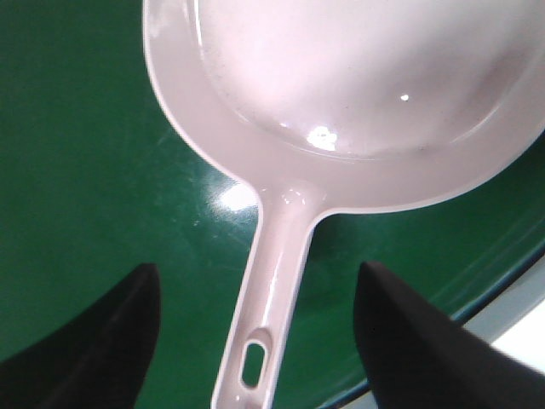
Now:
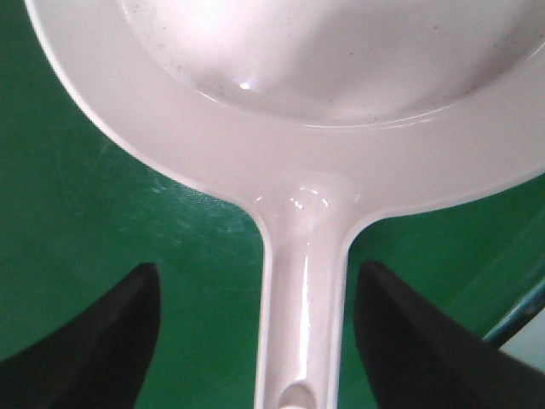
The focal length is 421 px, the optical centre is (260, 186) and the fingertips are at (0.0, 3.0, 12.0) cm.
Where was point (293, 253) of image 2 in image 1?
[276, 233]
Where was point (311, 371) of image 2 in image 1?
[273, 319]
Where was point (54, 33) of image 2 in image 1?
[157, 59]
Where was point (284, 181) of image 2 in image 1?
[280, 182]
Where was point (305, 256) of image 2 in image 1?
[283, 236]
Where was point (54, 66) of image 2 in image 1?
[152, 80]
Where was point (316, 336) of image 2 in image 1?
[280, 295]
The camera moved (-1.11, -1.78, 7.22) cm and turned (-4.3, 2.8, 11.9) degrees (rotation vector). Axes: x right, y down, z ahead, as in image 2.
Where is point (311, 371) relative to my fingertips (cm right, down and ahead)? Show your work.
Match in image 1: (273, 319)
Lens distortion: small
Corrected for the turn = (273, 319) rotated by (4.3, -2.8, -11.9) degrees = (276, 282)
Parallax in y = 282 − 371 = -89 px
Pixels from centre = 282 − 186 = 96 px
Depth = (focal length × move down − pixels from centre × move ahead) / parallax = (421 × (-1.78) − 96 × 7.22) / (-89) = (-749.38 − 693.12) / (-89) = -1442.5 / (-89) = 16.2 cm
Right of the camera = (x − centre x) × depth / focal length = (311 − 260) × 16.2 / 421 = 2.0 cm
Down from the camera = (y − centre y) × depth / focal length = (371 − 186) × 16.2 / 421 = 7.1 cm
Offset = (right, down, depth) − fingertips = (2.0, 7.1, 16.2) − (0.0, 3.0, 12.0) = (2.0, 4.1, 4.2) cm
Between the fingers? no
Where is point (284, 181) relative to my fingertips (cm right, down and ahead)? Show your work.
Match in image 1: (280, 182)
Lens distortion: small
Corrected for the turn = (280, 182) rotated by (4.3, -2.8, -11.9) degrees = (255, 149)
Parallax in y = 149 − 181 = -32 px
Pixels from centre = 149 − 186 = -37 px
Depth = (focal length × move down − pixels from centre × move ahead) / parallax = (421 × (-1.78) − (-37) × 7.22) / (-32) = (-749.38 − (-267.14)) / (-32) = -482.24 / (-32) = 15.1 cm
Right of the camera = (x − centre x) × depth / focal length = (284 − 260) × 15.1 / 421 = 0.9 cm
Down from the camera = (y − centre y) × depth / focal length = (181 − 186) × 15.1 / 421 = -0.2 cm
Offset = (right, down, depth) − fingertips = (0.9, -0.2, 15.1) − (0.0, 3.0, 12.0) = (0.9, -3.2, 3.1) cm
Between the fingers? no
